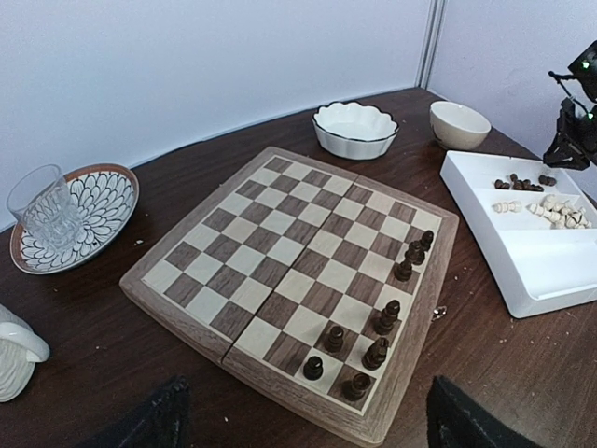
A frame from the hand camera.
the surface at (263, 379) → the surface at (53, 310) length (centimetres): 26
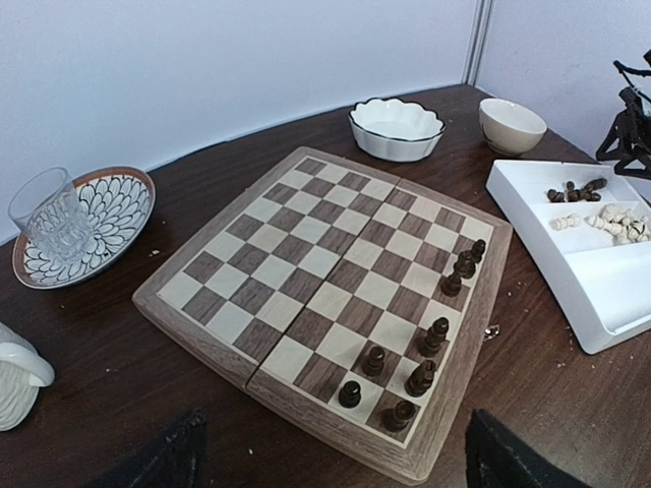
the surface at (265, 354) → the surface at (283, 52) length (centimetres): 46
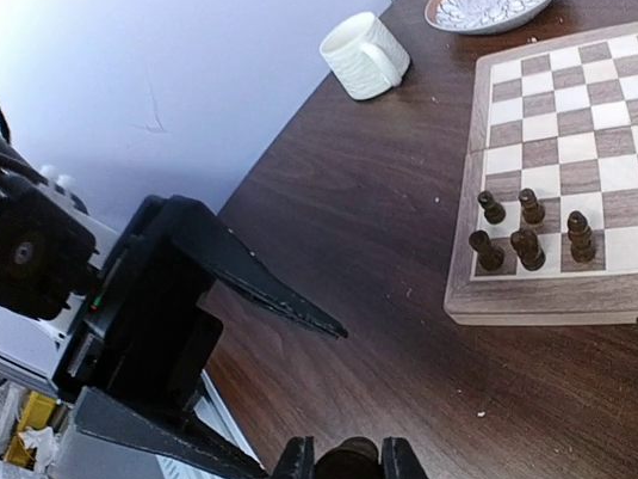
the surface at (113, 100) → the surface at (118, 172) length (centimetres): 11
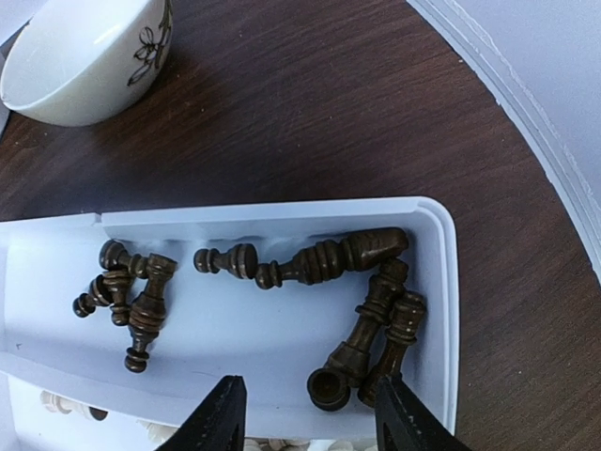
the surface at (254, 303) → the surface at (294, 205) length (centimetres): 5
